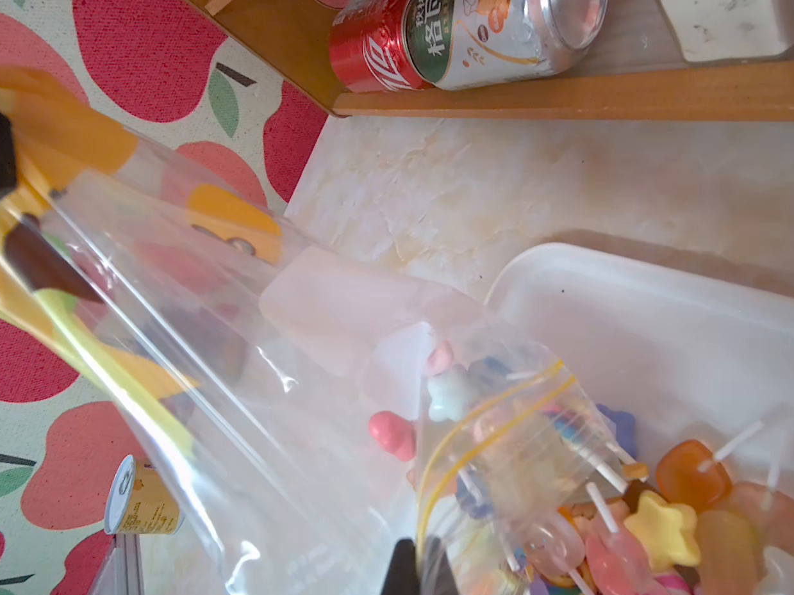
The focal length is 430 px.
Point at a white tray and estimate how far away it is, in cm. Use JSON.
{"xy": [690, 350], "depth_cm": 17.4}
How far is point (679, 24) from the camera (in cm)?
17.3
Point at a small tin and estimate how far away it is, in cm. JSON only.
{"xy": [143, 510], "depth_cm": 44.6}
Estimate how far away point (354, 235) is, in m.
0.39
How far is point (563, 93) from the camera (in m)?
0.24
